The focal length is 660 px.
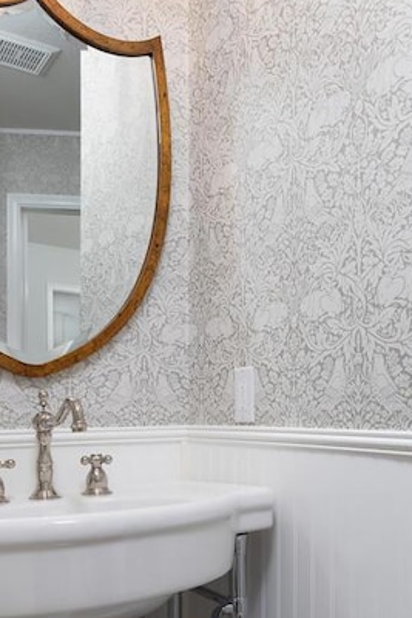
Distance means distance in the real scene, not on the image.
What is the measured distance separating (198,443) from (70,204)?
0.58 meters

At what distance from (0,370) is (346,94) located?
2.65 feet

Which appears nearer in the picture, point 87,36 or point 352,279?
point 352,279

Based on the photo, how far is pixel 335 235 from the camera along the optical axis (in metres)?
1.09

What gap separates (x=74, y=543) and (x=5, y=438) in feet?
1.57

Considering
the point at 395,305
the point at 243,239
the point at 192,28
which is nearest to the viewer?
the point at 395,305

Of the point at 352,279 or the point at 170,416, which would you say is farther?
the point at 170,416

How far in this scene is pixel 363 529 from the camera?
954 millimetres

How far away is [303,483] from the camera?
1.10 m

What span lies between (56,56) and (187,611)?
1207 millimetres

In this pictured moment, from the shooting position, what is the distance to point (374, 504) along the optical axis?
3.08ft

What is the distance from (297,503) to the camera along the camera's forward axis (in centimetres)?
111

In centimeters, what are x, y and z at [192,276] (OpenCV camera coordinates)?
(-3, -6, 156)

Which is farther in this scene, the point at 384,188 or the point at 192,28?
the point at 192,28

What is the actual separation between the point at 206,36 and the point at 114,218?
0.46 m

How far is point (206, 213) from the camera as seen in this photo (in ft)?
4.99

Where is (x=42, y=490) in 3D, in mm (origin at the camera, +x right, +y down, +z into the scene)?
(-312, 354, 1253)

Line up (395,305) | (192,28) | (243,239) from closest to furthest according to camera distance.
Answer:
1. (395,305)
2. (243,239)
3. (192,28)

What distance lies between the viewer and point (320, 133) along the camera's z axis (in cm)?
116

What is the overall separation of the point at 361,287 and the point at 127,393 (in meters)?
0.64

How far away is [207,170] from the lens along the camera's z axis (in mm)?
1536

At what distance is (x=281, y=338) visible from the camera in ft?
3.96

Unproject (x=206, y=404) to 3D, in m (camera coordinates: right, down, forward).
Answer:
(0.00, 0.22, 1.45)
